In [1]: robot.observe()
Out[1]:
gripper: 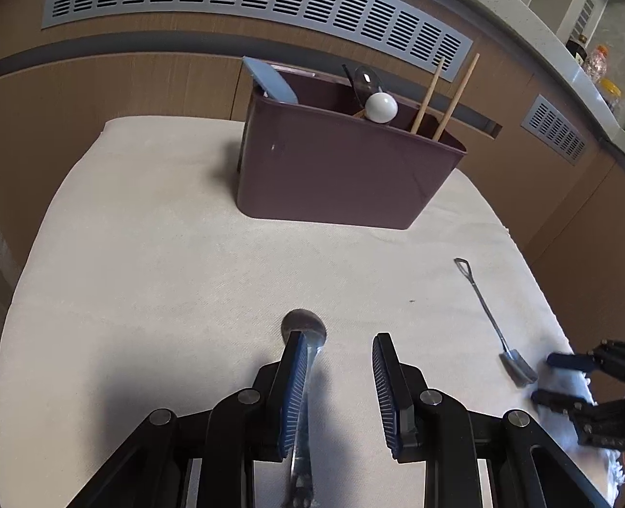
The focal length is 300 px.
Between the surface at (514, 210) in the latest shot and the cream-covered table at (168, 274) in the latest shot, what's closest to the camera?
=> the cream-covered table at (168, 274) in the latest shot
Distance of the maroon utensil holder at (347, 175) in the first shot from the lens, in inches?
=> 8.6 inches
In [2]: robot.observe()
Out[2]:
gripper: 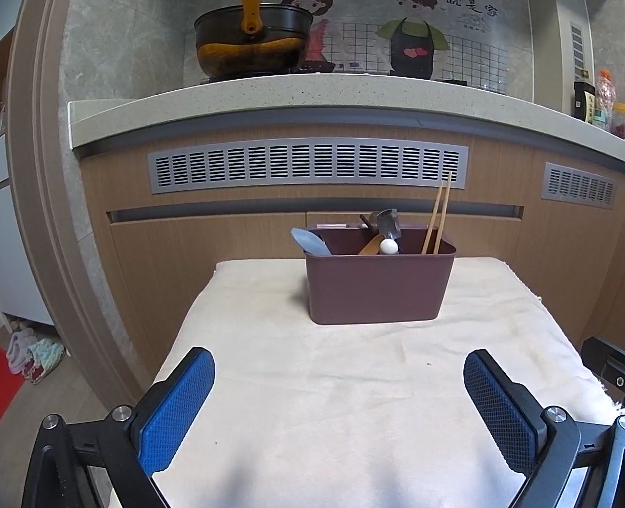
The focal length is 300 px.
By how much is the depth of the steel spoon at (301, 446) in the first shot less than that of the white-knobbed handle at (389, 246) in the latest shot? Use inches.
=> 7.7 inches
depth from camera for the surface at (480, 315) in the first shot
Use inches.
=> 9.3 inches
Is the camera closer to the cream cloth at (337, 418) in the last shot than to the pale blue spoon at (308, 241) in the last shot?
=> yes
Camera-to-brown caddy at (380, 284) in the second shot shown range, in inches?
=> 13.5 inches
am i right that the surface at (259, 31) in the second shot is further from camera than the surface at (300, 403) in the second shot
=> yes
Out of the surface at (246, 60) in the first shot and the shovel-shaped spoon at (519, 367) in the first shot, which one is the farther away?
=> the shovel-shaped spoon at (519, 367) in the first shot
